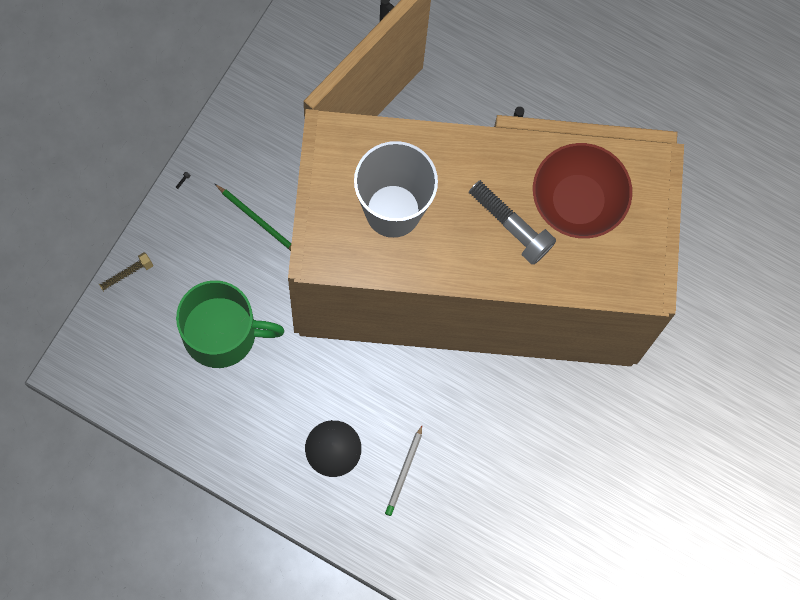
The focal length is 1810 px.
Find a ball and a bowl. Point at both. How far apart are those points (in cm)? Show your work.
Ball: pixel (333, 448), depth ≈ 209.4 cm
Bowl: pixel (582, 190), depth ≈ 197.2 cm
Gap across the image ≈ 40.1 cm
Depth gap = 209.4 − 197.2 = 12.2 cm
Distance = √(gap across the image² + depth gap²) = √(40.1² + 12.2²) = 41.9 cm
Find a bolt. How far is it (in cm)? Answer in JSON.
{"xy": [128, 271], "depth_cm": 219.3}
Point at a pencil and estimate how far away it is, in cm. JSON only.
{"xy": [404, 472], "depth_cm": 214.9}
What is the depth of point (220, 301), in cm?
219.7
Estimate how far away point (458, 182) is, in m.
1.974
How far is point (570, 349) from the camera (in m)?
2.137
